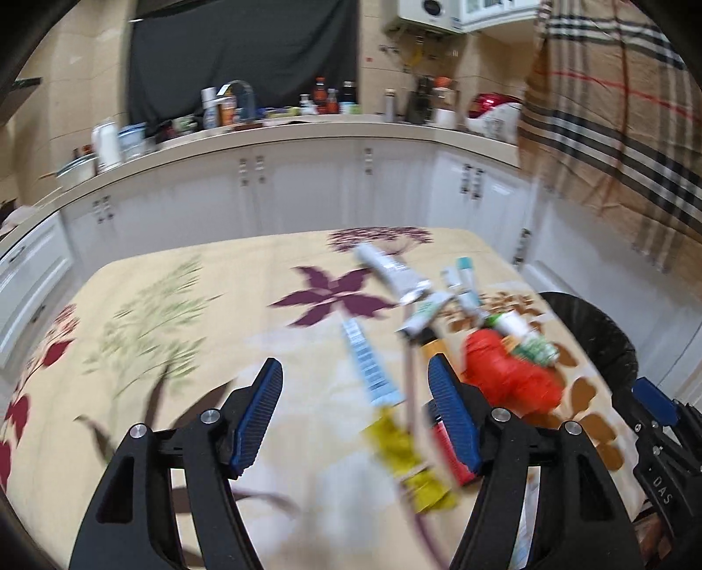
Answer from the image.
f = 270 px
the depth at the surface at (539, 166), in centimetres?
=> around 50 centimetres
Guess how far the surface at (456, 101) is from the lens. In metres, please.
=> around 1.06 metres
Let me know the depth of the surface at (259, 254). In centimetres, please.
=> around 38 centimetres
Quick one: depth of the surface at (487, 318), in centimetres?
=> around 25 centimetres
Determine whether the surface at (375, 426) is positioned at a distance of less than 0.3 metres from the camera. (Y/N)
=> Y
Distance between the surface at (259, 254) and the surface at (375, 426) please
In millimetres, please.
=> around 313 millimetres
